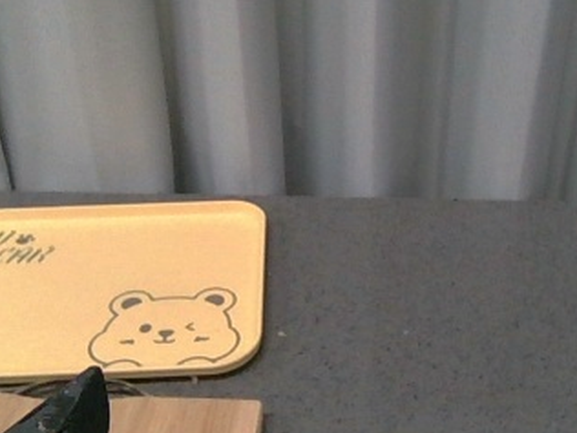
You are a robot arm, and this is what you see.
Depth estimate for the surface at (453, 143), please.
It's about 71.9 cm away.
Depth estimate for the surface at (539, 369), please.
It's about 48.4 cm away.
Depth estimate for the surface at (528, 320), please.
It's about 53.2 cm away.
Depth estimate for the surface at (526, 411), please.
It's about 45.1 cm away.
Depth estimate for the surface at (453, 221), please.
It's about 66.9 cm away.
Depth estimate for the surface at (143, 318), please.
It's about 55.0 cm away.
